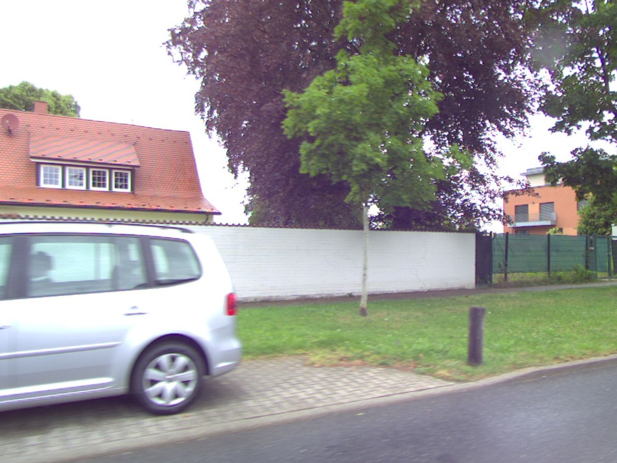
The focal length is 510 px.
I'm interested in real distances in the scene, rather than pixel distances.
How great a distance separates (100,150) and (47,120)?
359 cm

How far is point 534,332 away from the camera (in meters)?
7.95

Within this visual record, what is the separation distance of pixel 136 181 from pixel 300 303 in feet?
65.1

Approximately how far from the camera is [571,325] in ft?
28.9

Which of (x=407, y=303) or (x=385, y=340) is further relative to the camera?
(x=407, y=303)

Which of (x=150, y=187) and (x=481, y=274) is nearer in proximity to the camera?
(x=481, y=274)

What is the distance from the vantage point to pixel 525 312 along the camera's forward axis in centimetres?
1057

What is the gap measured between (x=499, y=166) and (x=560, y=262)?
5746 mm

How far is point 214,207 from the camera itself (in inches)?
1093

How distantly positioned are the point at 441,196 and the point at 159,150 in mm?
19870

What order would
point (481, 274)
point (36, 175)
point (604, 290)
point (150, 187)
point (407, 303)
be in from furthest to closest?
point (150, 187)
point (36, 175)
point (481, 274)
point (604, 290)
point (407, 303)

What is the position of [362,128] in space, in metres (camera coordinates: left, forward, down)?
(-0.99, 9.48, -1.82)

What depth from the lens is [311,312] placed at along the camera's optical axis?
1006 cm

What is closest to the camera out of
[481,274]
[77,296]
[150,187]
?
[77,296]

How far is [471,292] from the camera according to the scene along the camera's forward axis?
15118 millimetres

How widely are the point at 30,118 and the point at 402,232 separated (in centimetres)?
2268

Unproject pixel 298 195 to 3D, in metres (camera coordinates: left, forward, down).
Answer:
(0.32, 16.12, -1.07)

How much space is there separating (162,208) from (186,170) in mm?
5363

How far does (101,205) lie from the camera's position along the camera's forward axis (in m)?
24.8

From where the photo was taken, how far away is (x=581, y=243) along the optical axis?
21485 millimetres

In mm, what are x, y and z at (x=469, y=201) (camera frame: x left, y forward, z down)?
(-5476, 17363, -1000)

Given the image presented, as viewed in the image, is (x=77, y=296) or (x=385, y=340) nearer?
(x=77, y=296)

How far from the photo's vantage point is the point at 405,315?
1001 centimetres
